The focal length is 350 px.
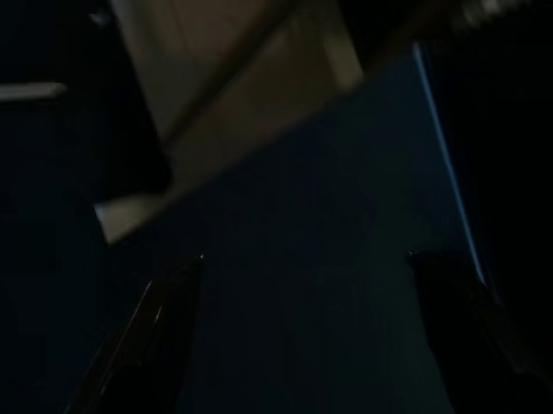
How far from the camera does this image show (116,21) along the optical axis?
93.8 centimetres

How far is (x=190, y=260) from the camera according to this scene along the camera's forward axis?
0.344 feet

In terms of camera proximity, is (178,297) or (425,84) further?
(425,84)

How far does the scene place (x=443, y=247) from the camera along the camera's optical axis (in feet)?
0.38

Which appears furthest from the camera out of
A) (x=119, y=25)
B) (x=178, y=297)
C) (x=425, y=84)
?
(x=119, y=25)

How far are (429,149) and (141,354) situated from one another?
107mm

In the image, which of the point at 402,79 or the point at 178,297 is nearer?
the point at 178,297

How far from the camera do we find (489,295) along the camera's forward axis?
3.04 inches

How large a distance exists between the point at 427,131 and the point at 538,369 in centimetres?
8.2

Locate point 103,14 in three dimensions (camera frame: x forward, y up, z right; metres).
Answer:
(0.923, 0.496, -0.463)

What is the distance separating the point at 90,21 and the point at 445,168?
1.06 m

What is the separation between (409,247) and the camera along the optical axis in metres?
0.13

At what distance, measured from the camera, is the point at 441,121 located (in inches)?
4.61

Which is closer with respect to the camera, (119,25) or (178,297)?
(178,297)

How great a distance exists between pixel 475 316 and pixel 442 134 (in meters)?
0.07

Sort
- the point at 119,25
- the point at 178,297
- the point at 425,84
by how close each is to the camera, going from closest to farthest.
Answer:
the point at 178,297 → the point at 425,84 → the point at 119,25

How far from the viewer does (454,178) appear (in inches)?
4.43

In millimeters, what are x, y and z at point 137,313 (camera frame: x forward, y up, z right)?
(76, -25, -31)

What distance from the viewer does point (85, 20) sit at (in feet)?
2.93

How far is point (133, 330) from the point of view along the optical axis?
7.1 centimetres

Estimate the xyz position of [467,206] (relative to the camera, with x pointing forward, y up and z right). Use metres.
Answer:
(0.110, -0.002, 0.061)
